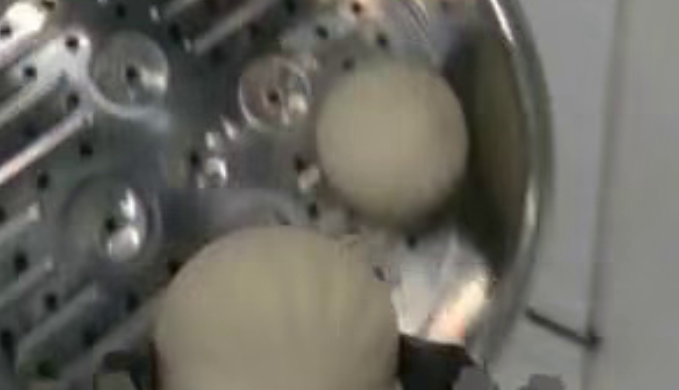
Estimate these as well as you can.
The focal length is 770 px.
**Question:** Depth of the point at (x=129, y=31) from the viewer, in cm? Digits only.
**Answer:** 36.5

**Question:** Depth of the point at (x=289, y=117) from the viewer, in cm? Digits only.
**Answer:** 38.2

**Question:** Depth of the point at (x=384, y=240) from the viewer, in cm? Digits only.
**Answer:** 38.5

**Question:** Depth of the point at (x=612, y=367) from the viewer, in cm? Digits only.
**Answer:** 55.4

**Question:** Depth of the point at (x=226, y=333) from the viewer, in cm? Digits only.
**Answer:** 23.4

**Question:** Depth of the point at (x=33, y=298) from the viewer, in cm? Digits only.
**Answer:** 33.3

